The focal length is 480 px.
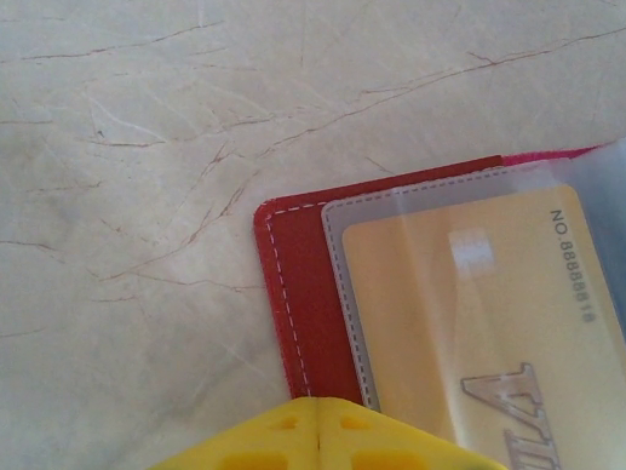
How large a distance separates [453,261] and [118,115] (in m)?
0.079

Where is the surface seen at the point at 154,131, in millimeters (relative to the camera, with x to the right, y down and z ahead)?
(-35, -23, 105)

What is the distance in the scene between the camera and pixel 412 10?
0.408 ft

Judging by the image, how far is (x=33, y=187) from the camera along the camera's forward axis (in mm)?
97

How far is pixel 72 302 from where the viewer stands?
0.308 feet

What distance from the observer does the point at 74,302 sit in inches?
3.70

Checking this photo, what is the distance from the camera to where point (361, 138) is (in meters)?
0.113

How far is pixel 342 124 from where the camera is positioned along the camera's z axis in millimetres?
113

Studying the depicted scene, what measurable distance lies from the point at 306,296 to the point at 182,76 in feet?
0.188

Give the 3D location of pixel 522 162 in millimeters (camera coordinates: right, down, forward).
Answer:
(53, -18, 120)

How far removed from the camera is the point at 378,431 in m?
0.074

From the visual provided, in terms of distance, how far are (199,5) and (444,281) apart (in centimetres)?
8.5

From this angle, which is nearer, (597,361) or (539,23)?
(597,361)

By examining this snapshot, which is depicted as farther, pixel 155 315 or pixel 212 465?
pixel 155 315

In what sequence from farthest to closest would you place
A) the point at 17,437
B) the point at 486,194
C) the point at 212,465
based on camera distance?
1. the point at 486,194
2. the point at 17,437
3. the point at 212,465

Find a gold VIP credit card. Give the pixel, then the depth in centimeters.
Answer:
(480, 317), 9.7 centimeters

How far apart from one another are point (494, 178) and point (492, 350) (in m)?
0.040

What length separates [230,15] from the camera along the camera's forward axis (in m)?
0.114
